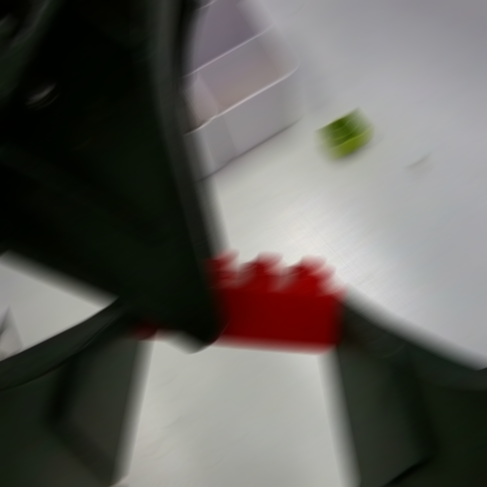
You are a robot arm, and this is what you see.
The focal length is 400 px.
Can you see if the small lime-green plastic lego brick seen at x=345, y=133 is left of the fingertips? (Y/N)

N.

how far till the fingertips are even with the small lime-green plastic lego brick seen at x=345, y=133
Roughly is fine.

About 0.28 m.

